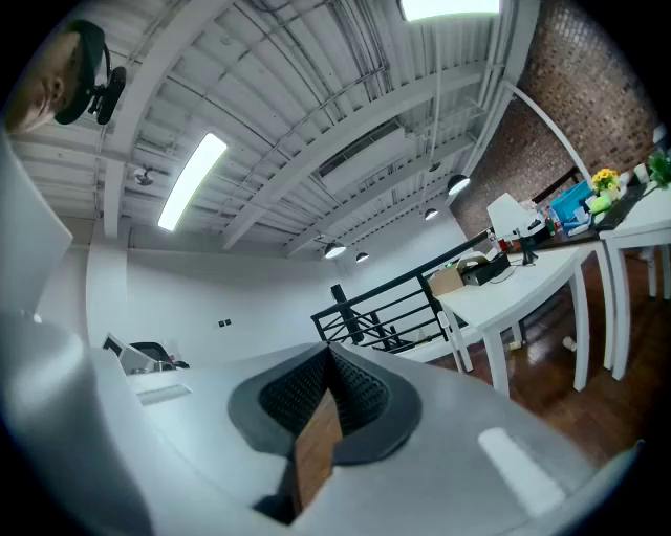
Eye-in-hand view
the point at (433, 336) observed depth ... 1.46m
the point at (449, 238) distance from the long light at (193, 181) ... 7.38m
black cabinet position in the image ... black cabinet not found
